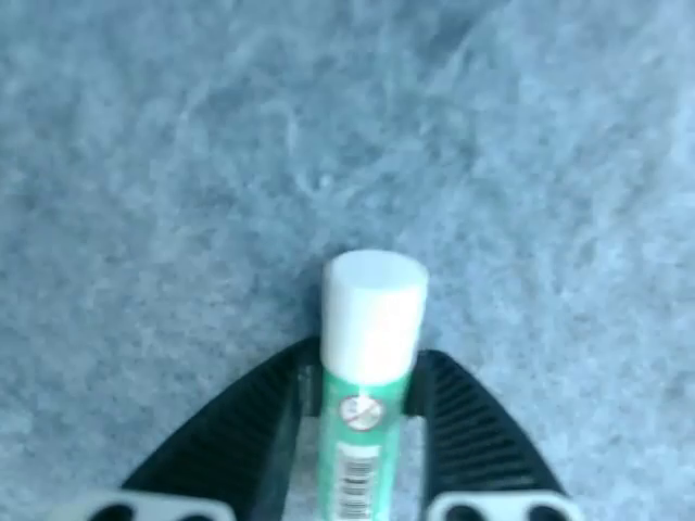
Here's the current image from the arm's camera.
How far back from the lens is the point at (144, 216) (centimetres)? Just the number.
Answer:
11.7
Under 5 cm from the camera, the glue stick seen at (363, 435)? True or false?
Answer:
false
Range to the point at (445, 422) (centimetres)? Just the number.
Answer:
9.4
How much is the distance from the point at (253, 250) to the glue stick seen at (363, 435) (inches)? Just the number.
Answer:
2.0
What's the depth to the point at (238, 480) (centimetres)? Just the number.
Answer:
8.2
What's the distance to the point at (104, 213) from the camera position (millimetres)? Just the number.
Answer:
117
